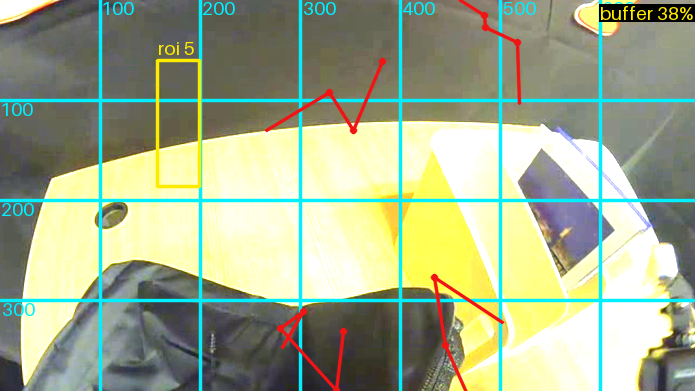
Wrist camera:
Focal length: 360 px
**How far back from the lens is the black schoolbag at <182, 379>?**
26.0cm.

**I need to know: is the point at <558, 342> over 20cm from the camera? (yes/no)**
Yes.

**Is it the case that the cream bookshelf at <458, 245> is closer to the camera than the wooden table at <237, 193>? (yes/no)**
Yes.

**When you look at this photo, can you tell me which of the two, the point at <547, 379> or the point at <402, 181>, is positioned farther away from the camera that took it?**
The point at <402, 181>.

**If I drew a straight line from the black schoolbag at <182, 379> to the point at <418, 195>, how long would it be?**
34.0cm.

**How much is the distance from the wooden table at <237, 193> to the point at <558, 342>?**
54.5cm.

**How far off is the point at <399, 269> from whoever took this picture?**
45.7cm.

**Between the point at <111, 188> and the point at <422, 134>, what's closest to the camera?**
The point at <111, 188>.

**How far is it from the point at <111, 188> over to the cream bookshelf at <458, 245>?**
53.5cm.

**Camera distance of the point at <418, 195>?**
41.1cm.

